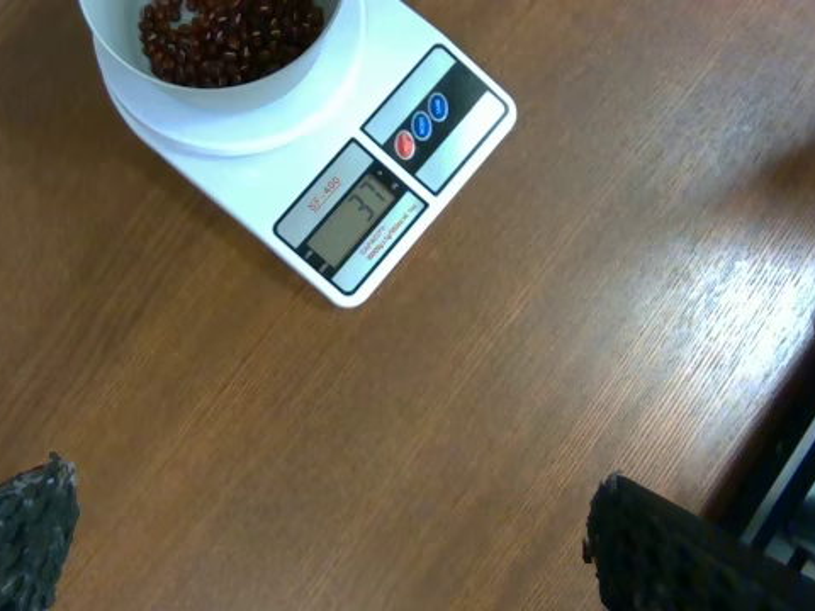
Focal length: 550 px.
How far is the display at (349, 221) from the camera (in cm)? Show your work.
Real size ~ 5.1 cm
Edges: (321, 255), (382, 185)
Size in the image = sqrt((382 - 321)**2 + (255 - 185)**2) = 93 px
Depth = focal length * real size / size in the image = 550 * 5.1 / 93 = 30.2 cm
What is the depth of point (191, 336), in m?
0.305
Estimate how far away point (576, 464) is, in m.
0.301
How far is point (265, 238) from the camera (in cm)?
29.1
